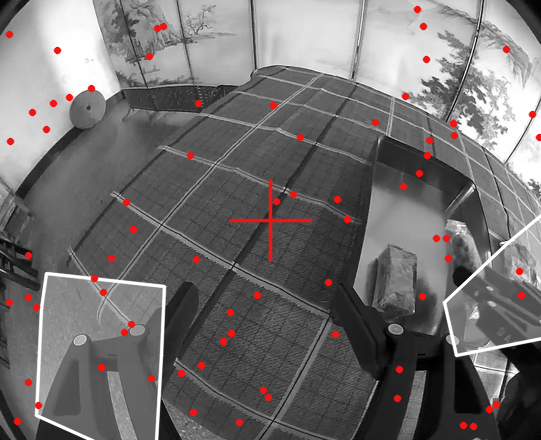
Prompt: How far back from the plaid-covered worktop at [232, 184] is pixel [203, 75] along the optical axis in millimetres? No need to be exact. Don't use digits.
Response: eight hundred fifty-nine millimetres

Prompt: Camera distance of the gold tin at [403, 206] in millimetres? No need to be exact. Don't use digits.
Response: two hundred fifty millimetres

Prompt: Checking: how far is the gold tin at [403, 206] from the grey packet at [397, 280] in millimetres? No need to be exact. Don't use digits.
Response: one hundred twenty-seven millimetres

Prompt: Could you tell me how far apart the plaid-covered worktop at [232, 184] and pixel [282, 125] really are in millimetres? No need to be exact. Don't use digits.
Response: one hundred fifty-two millimetres

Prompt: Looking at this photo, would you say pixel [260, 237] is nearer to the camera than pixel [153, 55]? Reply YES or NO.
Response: YES

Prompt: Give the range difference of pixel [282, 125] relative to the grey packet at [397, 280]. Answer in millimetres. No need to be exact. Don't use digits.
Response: one hundred seventy-five millimetres

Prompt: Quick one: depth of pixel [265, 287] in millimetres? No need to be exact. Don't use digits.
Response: one hundred ninety-six millimetres

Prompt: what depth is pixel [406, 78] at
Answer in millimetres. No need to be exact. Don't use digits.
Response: six hundred eighty-seven millimetres

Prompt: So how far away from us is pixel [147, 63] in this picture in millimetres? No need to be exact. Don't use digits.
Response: one thousand one hundred twenty-four millimetres

